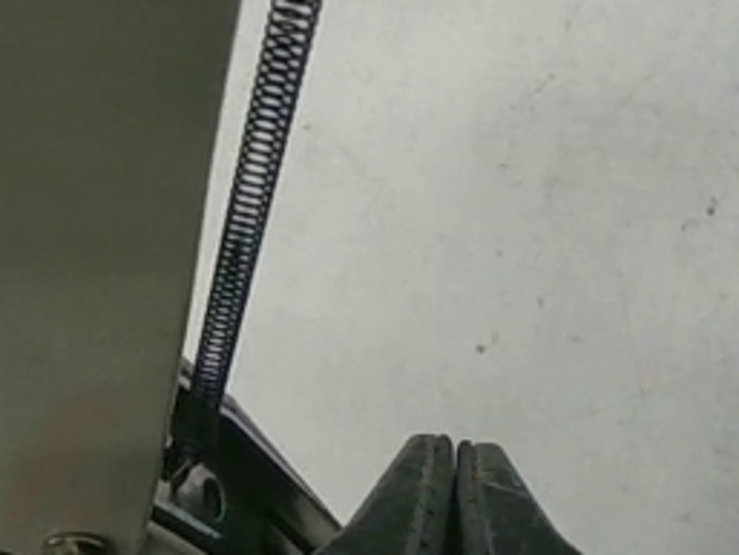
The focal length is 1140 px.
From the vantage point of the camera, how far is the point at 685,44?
29.3 centimetres

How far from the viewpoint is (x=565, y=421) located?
1.001 ft

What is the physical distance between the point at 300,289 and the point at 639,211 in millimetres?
148

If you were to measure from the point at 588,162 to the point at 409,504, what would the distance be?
214 mm

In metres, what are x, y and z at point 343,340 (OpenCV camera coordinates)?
(-0.008, 0.022, 0.384)

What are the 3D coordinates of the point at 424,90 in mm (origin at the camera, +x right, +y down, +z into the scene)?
(18, -61, 371)

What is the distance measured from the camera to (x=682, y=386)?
0.911 feet

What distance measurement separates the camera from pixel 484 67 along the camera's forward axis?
351 millimetres

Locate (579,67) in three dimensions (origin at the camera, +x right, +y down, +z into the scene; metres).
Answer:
(0.060, -0.060, 0.321)

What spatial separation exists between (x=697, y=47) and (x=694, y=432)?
10.0cm

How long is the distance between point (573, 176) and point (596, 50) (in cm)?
3.6

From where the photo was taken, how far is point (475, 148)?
1.144 ft

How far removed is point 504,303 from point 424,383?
1.58 inches

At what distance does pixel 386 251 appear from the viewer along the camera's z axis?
375 mm

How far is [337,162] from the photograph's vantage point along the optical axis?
1.318 ft

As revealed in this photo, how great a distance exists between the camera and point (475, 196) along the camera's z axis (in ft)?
1.134

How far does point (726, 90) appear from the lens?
28.1 cm
